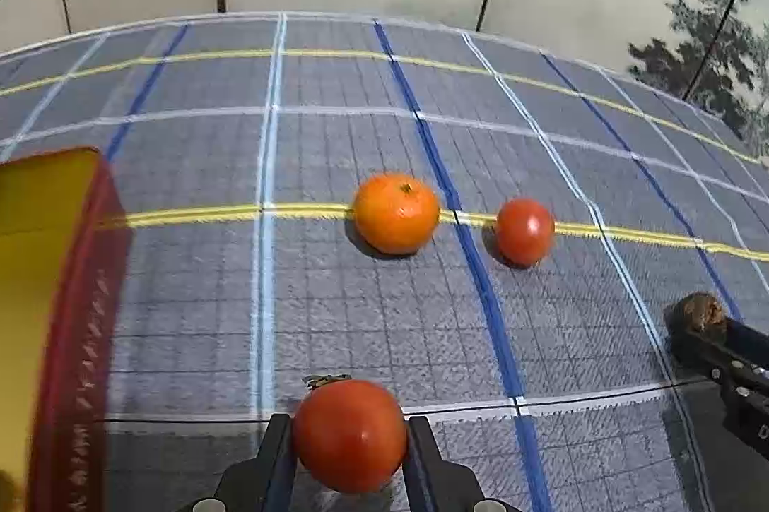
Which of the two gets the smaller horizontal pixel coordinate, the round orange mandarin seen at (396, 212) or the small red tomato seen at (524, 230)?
the round orange mandarin

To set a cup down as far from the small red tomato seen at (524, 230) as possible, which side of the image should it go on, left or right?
left

